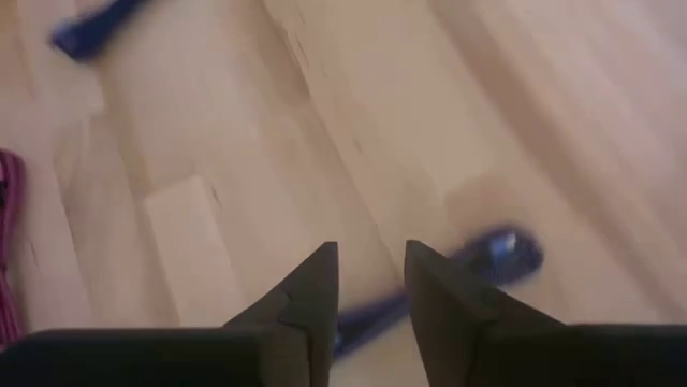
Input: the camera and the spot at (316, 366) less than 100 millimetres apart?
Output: yes
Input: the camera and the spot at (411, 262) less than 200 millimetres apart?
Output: yes
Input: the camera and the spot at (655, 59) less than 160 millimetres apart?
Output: no
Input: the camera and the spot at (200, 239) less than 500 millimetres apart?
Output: yes
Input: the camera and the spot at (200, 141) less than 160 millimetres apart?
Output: no
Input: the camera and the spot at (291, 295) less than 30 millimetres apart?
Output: no
